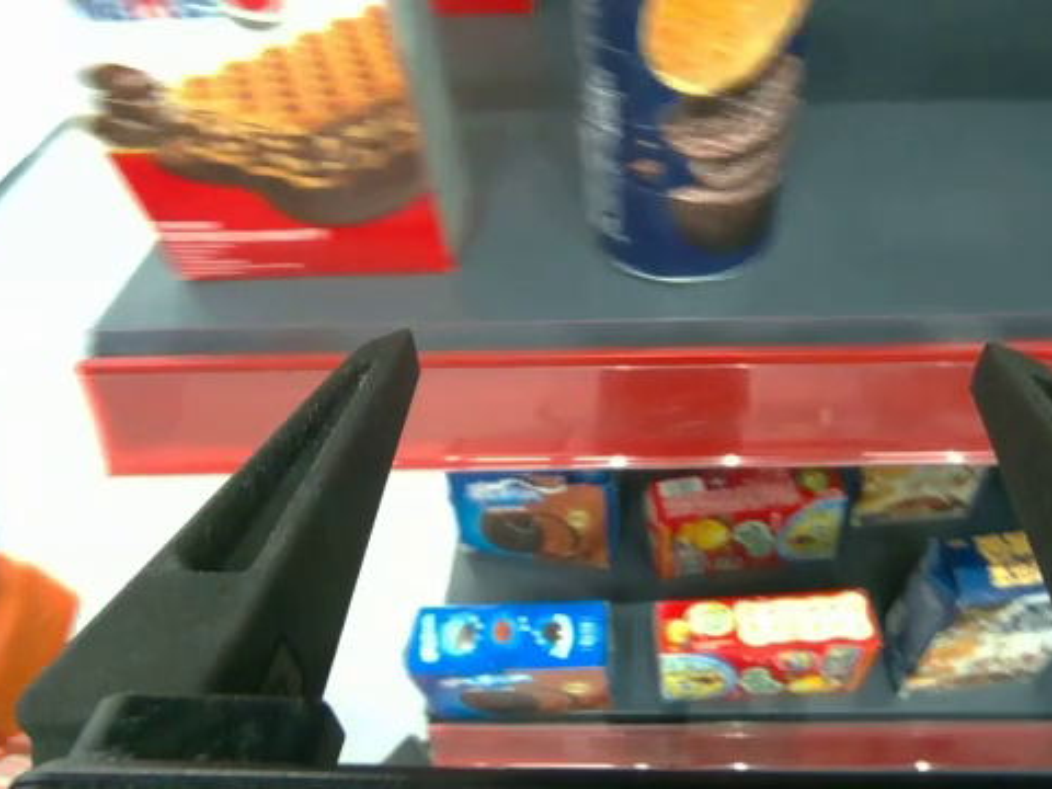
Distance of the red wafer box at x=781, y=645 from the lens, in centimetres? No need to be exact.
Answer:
around 47 cm
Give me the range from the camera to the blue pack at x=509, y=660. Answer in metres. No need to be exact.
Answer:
around 0.46 m
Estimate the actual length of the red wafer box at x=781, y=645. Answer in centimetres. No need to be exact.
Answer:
around 15 cm
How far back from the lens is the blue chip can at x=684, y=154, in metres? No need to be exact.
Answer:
around 0.20 m
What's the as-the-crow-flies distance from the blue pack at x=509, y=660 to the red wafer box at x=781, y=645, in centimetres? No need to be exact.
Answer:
around 18 cm
